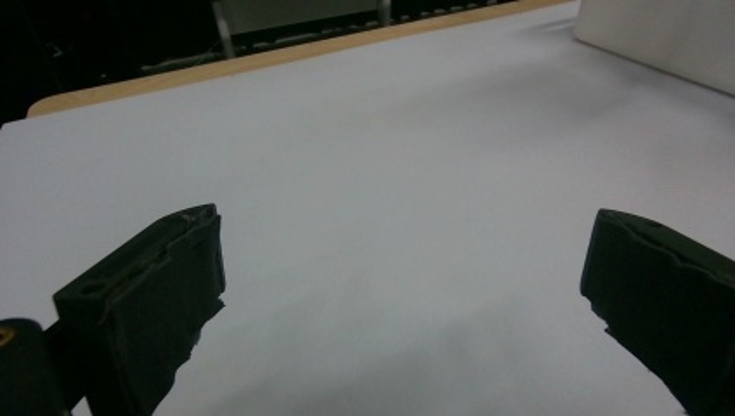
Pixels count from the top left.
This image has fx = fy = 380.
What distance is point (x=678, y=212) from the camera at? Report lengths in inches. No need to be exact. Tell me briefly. Measured from the camera, point (x=678, y=212) is 9 in away.
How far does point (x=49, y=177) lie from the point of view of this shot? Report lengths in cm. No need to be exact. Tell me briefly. In this image, the depth of point (x=49, y=177) is roughly 26 cm.
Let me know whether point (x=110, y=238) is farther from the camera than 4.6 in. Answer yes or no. Yes.
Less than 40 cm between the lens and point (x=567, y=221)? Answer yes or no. Yes.
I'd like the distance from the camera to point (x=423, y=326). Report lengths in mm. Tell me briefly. The camera is separated from point (x=423, y=326) by 176 mm.
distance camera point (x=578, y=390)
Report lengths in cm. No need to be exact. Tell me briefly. Point (x=578, y=390) is at a depth of 15 cm.
